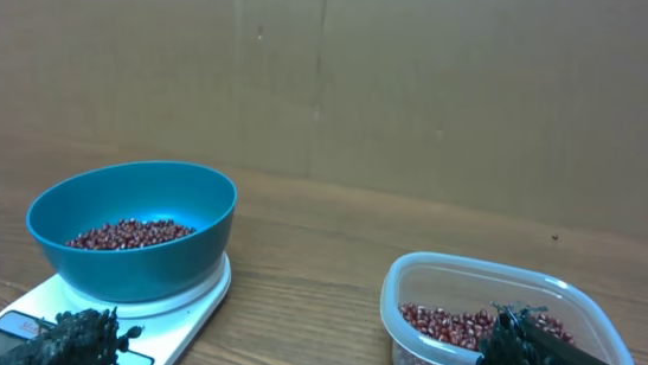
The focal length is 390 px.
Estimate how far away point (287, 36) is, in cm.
58.6
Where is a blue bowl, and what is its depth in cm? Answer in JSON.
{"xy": [154, 190], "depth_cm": 41.0}
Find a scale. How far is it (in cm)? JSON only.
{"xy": [172, 317], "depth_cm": 31.8}
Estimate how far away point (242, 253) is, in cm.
44.9
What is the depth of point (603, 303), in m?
0.407
